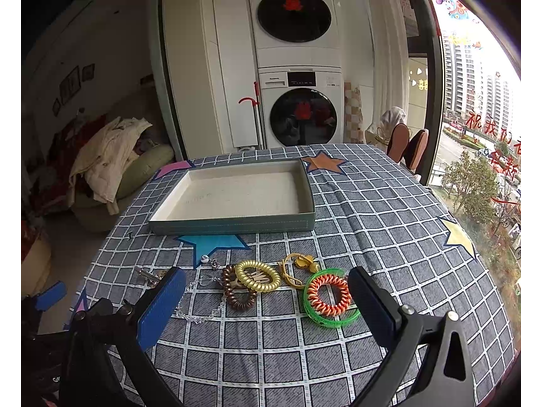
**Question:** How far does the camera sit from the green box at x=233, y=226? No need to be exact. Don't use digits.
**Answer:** Thirty centimetres

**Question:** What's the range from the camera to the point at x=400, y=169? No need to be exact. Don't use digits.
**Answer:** Forty-three centimetres

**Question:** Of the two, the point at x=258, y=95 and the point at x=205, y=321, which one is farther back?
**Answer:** The point at x=258, y=95

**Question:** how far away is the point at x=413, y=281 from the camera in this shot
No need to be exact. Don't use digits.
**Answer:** Nineteen centimetres

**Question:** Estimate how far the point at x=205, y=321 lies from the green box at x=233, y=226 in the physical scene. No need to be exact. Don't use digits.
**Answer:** Fifteen centimetres

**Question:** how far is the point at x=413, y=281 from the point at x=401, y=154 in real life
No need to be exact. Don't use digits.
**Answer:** Ninety centimetres

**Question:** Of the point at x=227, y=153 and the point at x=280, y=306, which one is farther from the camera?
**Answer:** The point at x=227, y=153

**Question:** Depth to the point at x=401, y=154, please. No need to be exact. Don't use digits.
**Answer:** Eighty-one centimetres

